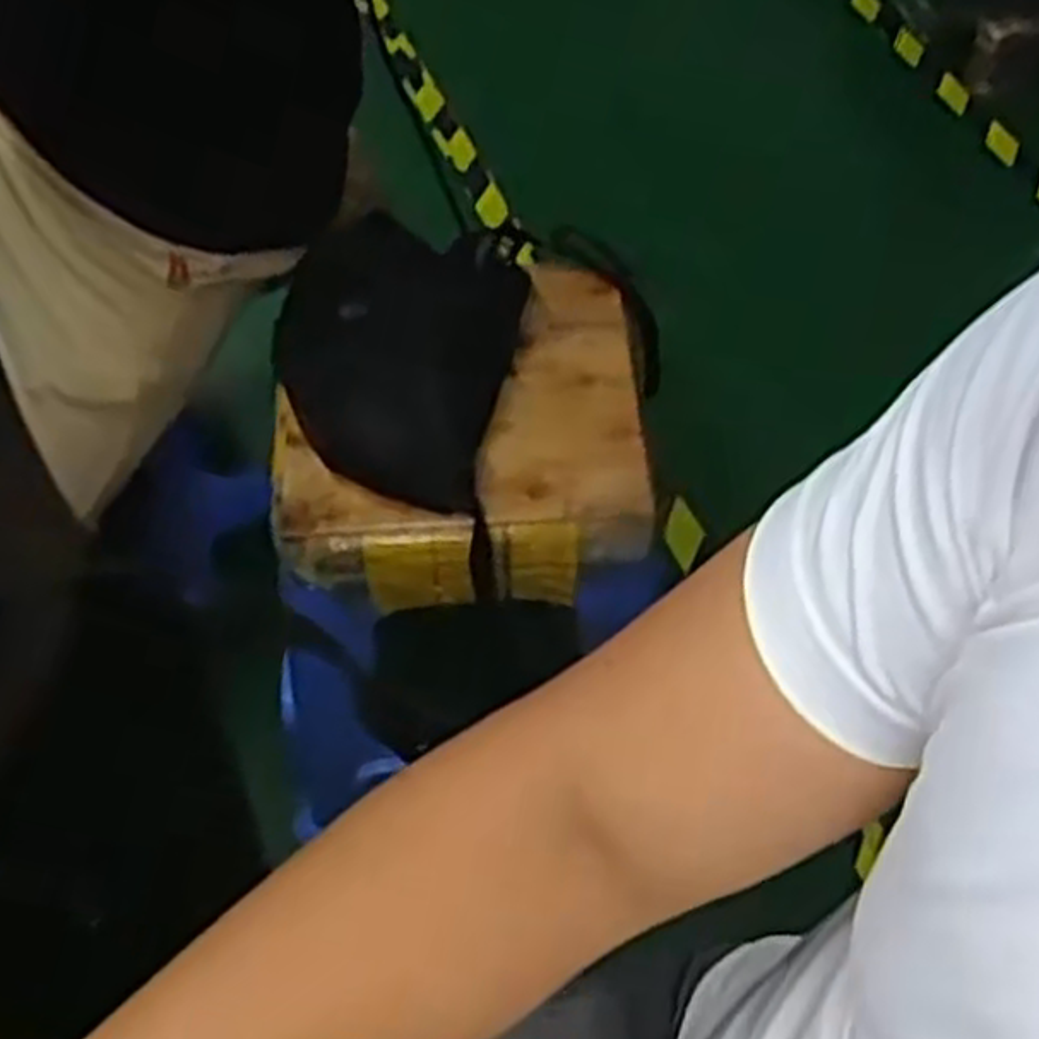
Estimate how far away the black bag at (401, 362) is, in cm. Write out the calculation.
Edge pixels: (467, 239), (399, 502)
True span ≈ 21.0 cm
Span in pixels = √((467 - 399)² + (502 - 239)²) = 272 px
Focal length ≈ 1210 px
Distance = focal length · true span / span in pixels = 1210 · 21.0 / 272 = 93.4 cm
